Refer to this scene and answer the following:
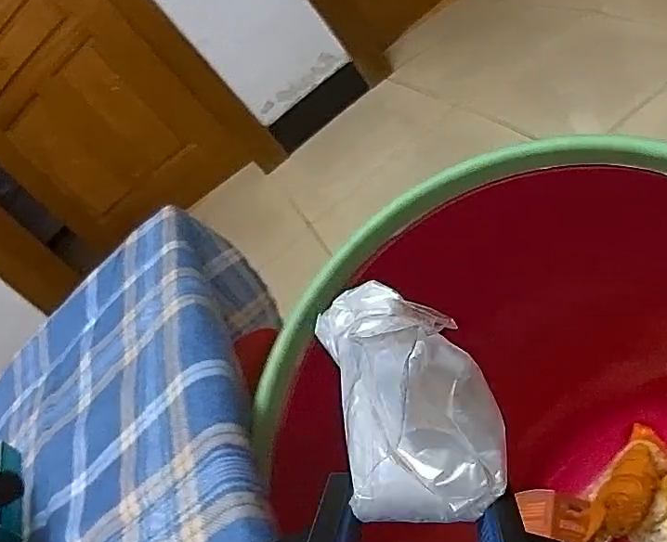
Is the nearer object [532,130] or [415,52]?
[532,130]

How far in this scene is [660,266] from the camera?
22.9 centimetres

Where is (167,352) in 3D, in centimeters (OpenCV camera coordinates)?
(-8.7, 4.0, 29.1)

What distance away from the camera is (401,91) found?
5.654ft

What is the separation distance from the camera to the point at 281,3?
5.465 ft

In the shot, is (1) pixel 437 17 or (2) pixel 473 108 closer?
(2) pixel 473 108

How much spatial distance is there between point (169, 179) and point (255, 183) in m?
0.405

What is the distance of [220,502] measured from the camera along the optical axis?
0.637ft

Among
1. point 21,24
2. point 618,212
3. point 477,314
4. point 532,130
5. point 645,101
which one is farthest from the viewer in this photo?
point 21,24

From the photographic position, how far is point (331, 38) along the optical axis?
5.809ft

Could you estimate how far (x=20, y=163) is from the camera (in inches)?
78.45

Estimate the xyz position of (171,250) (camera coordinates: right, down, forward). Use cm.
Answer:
(-11.3, -1.6, 38.8)

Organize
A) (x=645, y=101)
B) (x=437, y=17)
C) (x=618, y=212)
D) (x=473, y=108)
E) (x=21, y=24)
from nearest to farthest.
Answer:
(x=618, y=212)
(x=645, y=101)
(x=473, y=108)
(x=21, y=24)
(x=437, y=17)

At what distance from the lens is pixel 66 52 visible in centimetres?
175.4

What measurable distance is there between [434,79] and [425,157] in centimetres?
41.4

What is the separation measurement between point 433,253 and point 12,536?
0.291m

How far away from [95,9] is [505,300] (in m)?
1.876

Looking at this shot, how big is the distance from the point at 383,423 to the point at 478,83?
1.526m

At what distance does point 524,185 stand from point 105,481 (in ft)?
0.801

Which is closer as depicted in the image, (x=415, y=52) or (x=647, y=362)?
(x=647, y=362)

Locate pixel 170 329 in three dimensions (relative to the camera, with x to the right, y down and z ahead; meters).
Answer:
(-0.090, 0.030, 0.305)

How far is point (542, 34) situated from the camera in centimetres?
147.4

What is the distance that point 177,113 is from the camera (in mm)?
1938
